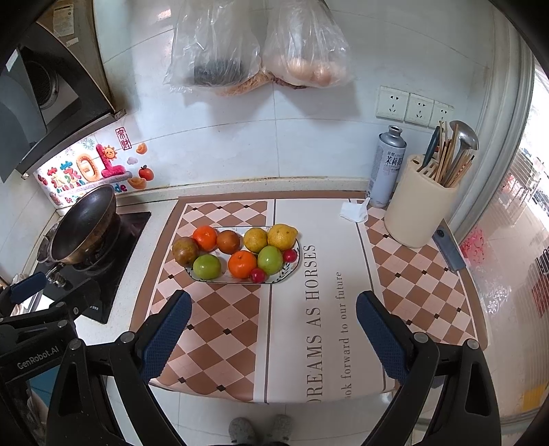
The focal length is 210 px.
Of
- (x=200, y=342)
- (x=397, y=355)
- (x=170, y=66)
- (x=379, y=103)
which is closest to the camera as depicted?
(x=397, y=355)

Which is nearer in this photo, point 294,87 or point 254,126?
point 294,87

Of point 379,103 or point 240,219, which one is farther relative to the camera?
point 240,219

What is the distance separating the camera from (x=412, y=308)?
1.240 feet

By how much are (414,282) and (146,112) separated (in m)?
0.828

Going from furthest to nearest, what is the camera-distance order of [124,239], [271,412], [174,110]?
[271,412] > [124,239] > [174,110]

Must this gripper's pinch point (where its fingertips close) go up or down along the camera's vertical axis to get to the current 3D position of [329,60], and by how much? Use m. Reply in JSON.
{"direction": "up", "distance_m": 0.356}

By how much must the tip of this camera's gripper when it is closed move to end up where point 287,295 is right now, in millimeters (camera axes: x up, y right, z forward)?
(-96, 29, 305)

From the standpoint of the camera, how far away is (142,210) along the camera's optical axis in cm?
65.7

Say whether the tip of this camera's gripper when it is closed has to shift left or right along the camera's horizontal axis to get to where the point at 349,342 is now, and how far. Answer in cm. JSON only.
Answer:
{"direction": "right", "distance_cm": 14.9}

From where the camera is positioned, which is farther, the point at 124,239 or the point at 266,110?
the point at 124,239

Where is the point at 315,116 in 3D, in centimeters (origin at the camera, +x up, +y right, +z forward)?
(29.6, 10.8, 47.1)

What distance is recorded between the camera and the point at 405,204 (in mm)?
429

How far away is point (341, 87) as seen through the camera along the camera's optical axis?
0.402 metres

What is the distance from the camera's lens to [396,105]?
0.408m

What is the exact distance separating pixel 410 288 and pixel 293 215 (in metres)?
0.364

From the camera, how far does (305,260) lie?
19.21 inches

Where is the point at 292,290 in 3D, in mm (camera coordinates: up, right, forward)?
(-122, 42, 441)

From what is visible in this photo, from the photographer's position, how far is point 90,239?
0.392m

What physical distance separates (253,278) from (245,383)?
0.214 metres

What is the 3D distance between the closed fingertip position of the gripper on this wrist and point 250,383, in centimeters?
30.8

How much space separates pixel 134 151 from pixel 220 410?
124.2 cm

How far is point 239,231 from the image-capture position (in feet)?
1.749

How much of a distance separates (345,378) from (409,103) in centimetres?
65.9

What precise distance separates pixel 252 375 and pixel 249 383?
1.8 cm

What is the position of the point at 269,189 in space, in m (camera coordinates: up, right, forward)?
(0.134, -0.012, 0.650)

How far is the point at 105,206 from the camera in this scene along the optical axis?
0.531 metres
